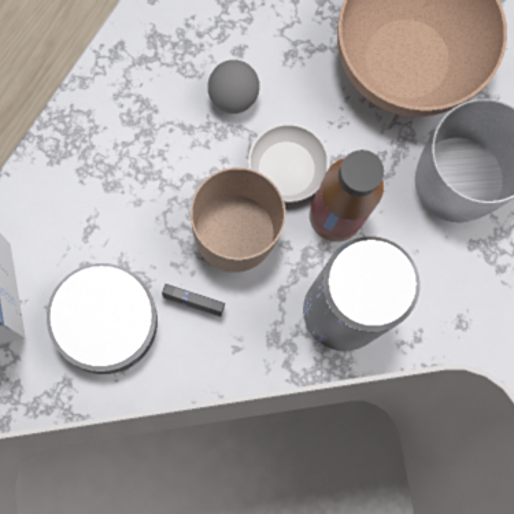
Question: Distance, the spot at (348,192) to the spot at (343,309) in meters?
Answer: 0.087

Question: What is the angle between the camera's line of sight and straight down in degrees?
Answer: 13

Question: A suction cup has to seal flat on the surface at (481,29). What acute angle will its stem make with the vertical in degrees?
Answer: 62

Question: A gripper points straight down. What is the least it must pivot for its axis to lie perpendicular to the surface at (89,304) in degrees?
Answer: 0

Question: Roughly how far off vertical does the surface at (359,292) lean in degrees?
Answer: 90

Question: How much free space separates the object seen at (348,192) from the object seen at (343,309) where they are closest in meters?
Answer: 0.025

